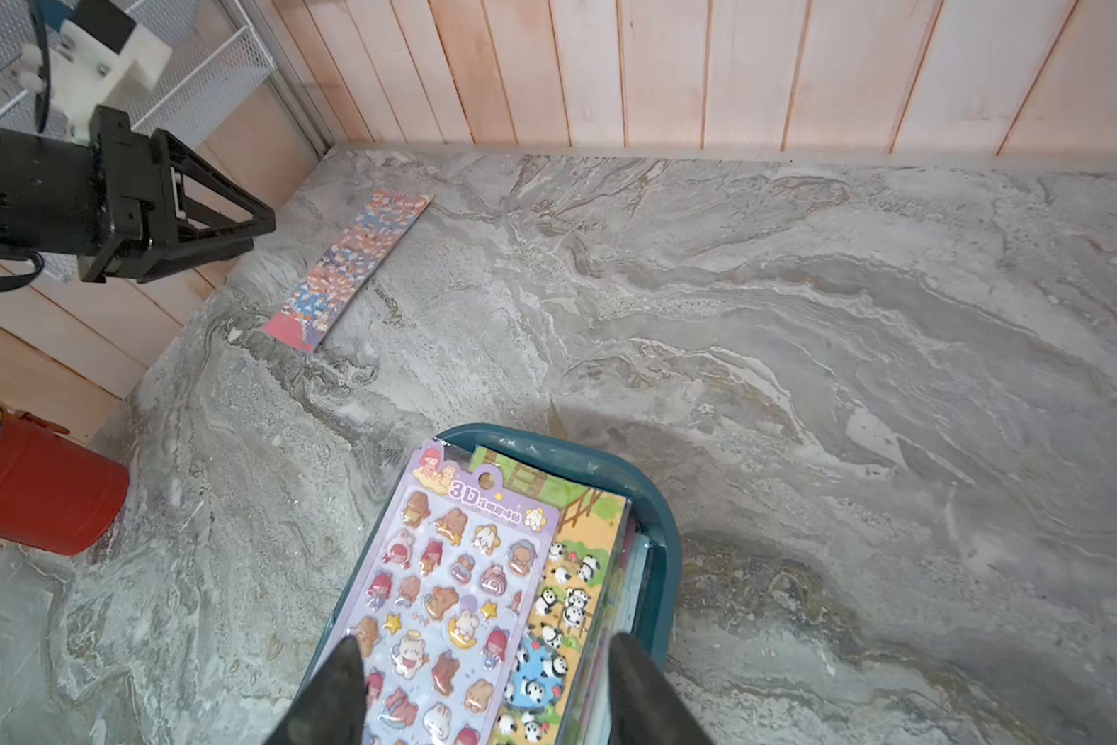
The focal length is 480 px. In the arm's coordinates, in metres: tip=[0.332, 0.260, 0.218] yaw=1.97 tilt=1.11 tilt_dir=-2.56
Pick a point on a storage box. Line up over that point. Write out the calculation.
Storage box: pixel (660, 561)
Where the gripper would land: (624, 721)
Gap right in the picture ≈ 0.033 m
Gap up in the picture ≈ 0.060 m
Picture right, in the arm's axes = (cos(yaw), sin(yaw)) = (cos(1.97), sin(1.97)) = (-0.389, 0.921)
Picture up, in the arm's axes = (-sin(yaw), cos(yaw)) = (-0.921, -0.389)
Move = gap right × picture right + gap up × picture up = 0.033 × (-0.389, 0.921) + 0.060 × (-0.921, -0.389) = (-0.068, 0.007) m
Goal = tip + move = (0.332, 0.260) + (-0.068, 0.007) = (0.264, 0.267) m
Distance to move = √((-0.068)² + 0.007²) = 0.068 m
Lined up before moving (within 0.02 m)? 0.068 ≥ 0.02, so no
